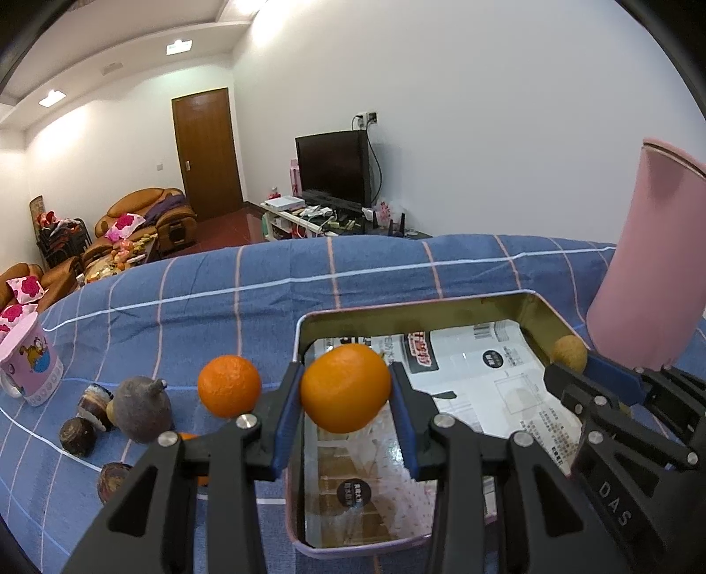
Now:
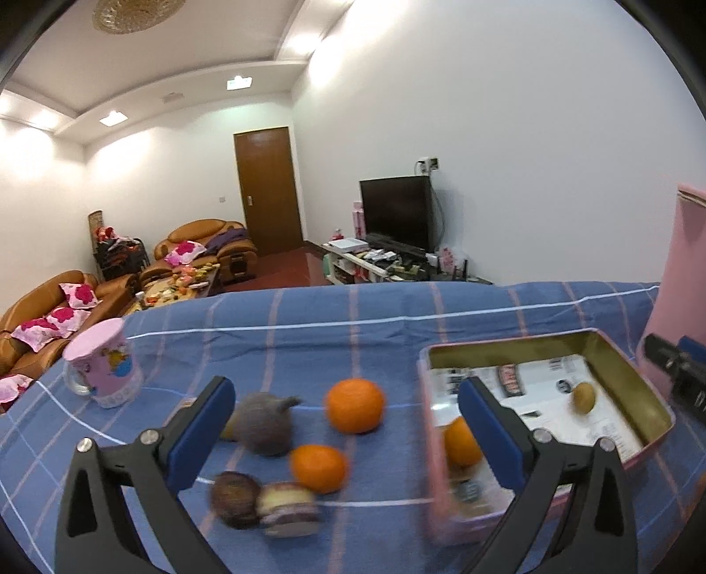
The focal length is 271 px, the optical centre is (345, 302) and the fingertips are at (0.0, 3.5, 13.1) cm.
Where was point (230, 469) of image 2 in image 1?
[121, 459]
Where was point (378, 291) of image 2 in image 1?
[265, 251]
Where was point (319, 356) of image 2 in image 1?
[204, 329]
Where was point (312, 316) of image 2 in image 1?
[199, 285]
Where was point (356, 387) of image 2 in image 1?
[227, 364]
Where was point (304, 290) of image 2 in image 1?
[194, 256]
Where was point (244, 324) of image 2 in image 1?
[138, 300]
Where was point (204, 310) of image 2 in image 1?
[107, 290]
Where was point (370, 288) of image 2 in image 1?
[257, 248]
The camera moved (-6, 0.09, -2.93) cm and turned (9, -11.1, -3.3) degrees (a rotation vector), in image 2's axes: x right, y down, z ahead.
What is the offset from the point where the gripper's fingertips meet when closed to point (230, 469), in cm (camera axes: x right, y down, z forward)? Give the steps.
Match in image 1: (121, 459)
Lens distortion: too large to triangulate
Estimated depth ≈ 16.6 cm
Right of the camera ≈ -8.9 cm
Down from the camera ≈ 12.9 cm
Offset = (right, down, depth) − fingertips = (-8.9, 12.9, 16.6) − (0.0, 3.5, 13.1) = (-8.9, 9.4, 3.5) cm
Between the fingers? no
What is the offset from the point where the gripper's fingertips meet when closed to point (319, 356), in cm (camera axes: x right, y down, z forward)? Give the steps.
Match in image 1: (204, 329)
Lens distortion: too large to triangulate
Estimated depth ≈ 26.6 cm
Right of the camera = (x − centre x) × depth ÷ focal length = (319 − 345) × 26.6 ÷ 271 = -2.6 cm
Down from the camera = (y − centre y) × depth ÷ focal length = (356 − 302) × 26.6 ÷ 271 = 5.3 cm
Offset = (right, down, depth) − fingertips = (-2.6, 5.3, 26.6) − (0.0, 3.5, 13.1) = (-2.6, 1.8, 13.5) cm
Between the fingers? no
